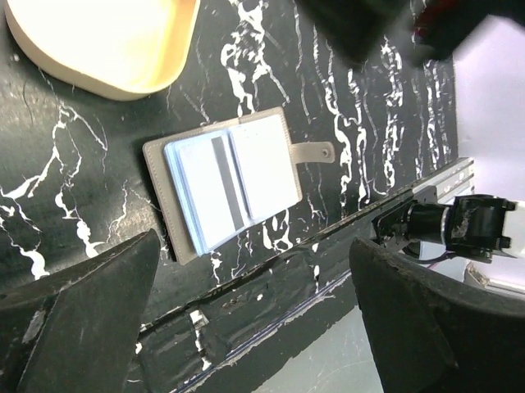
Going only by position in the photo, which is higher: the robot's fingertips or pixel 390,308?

the robot's fingertips

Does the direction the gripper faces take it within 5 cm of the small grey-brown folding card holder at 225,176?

no

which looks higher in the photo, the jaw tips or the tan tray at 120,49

the tan tray at 120,49

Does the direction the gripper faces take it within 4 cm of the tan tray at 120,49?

no

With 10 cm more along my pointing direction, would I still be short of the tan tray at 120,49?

yes

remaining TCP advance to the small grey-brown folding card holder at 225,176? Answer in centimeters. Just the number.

11.4

